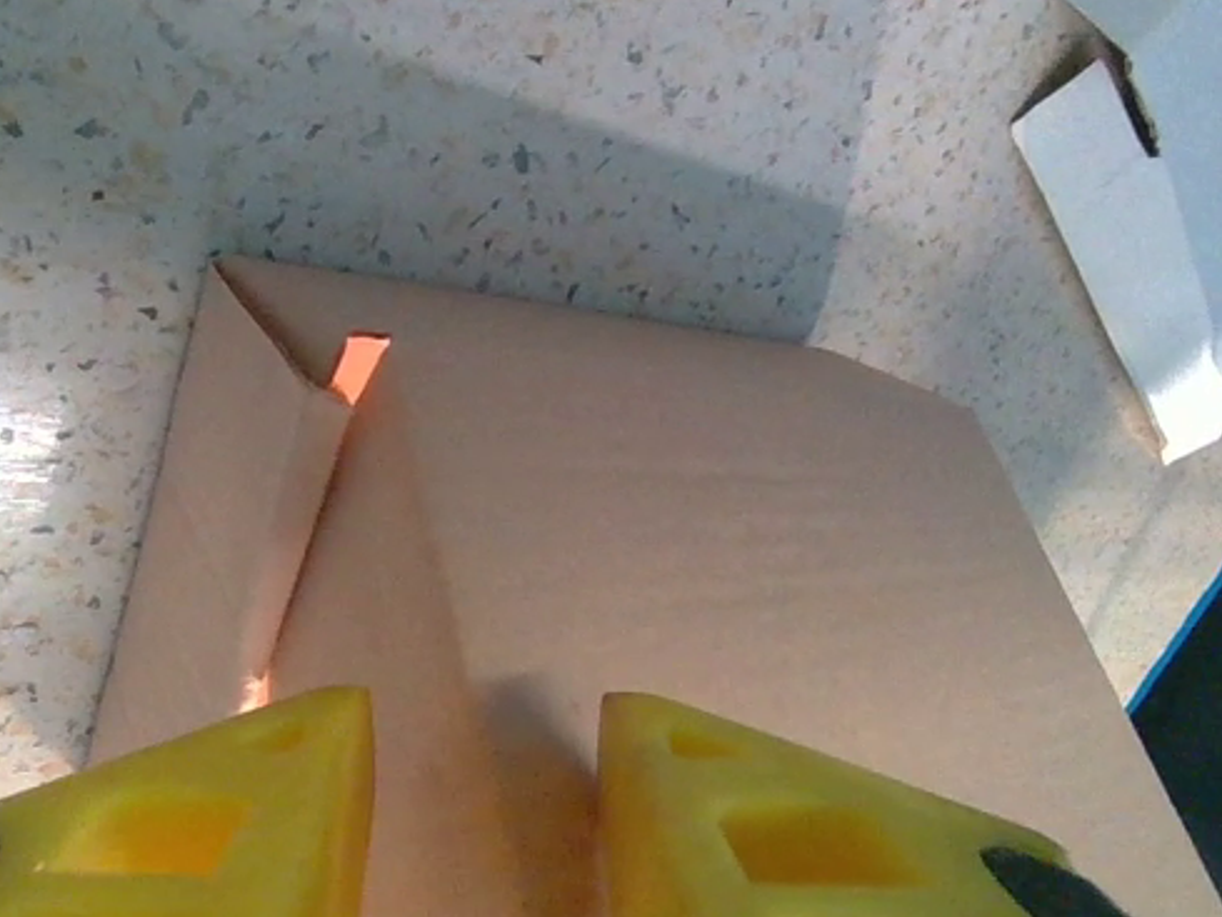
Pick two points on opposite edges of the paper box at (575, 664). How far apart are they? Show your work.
Physical size ~ 16.8 cm
Edge pixels: (132, 595), (1144, 754)
Size in the image = sqrt((1144 - 132)**2 + (754 - 595)**2) = 1024 px
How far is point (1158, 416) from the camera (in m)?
0.355
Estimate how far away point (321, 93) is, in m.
0.135
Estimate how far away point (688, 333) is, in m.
0.180
